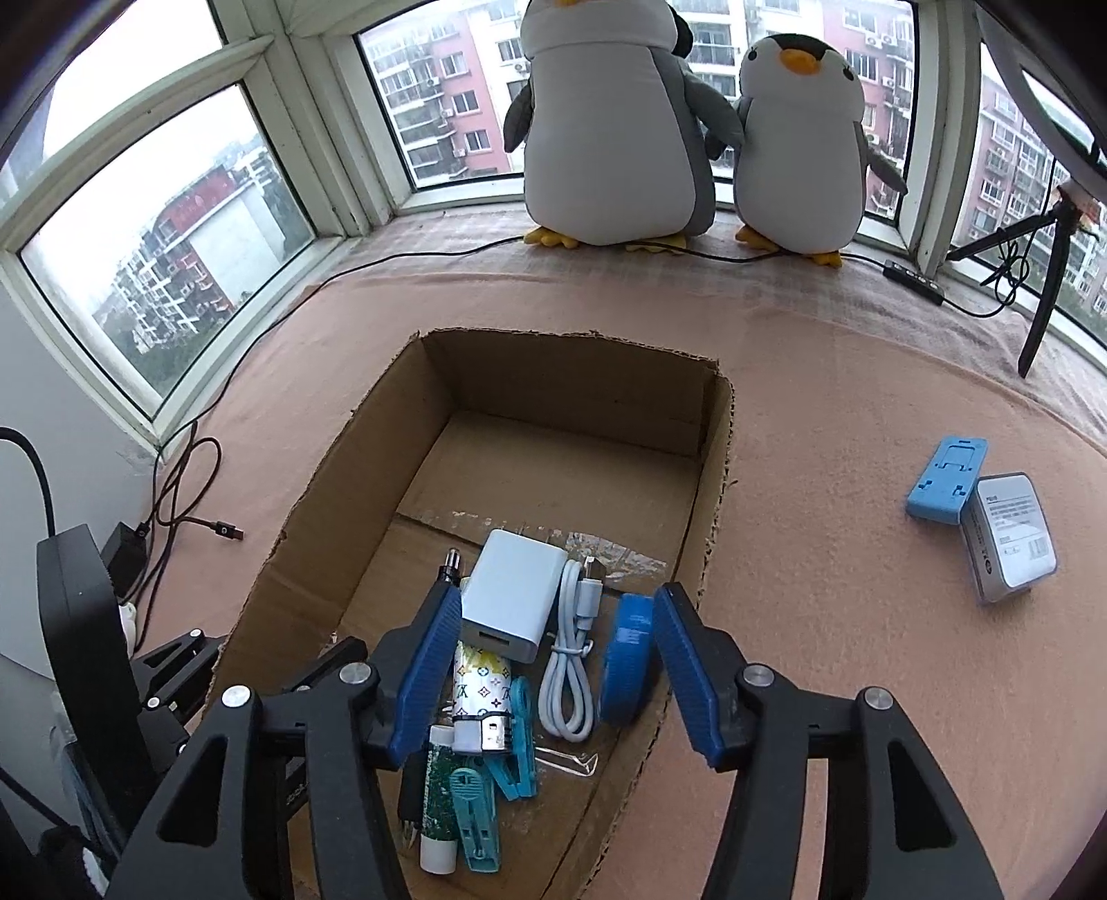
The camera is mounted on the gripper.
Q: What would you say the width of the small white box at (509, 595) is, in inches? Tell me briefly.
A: The true width of the small white box at (509, 595) is 1.3 inches.
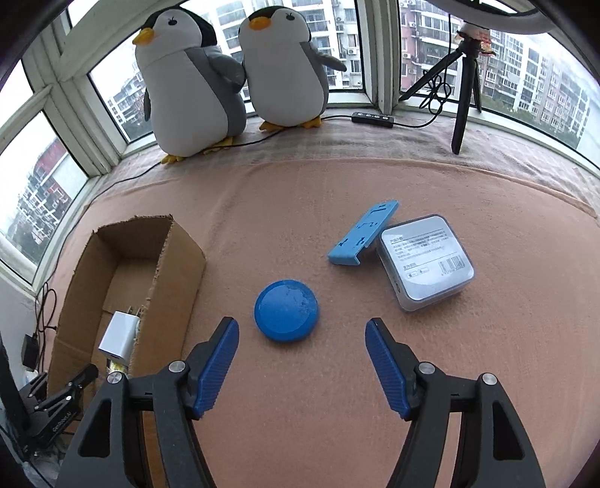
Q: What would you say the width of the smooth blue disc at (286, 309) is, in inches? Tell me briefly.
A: The true width of the smooth blue disc at (286, 309) is 2.0 inches.
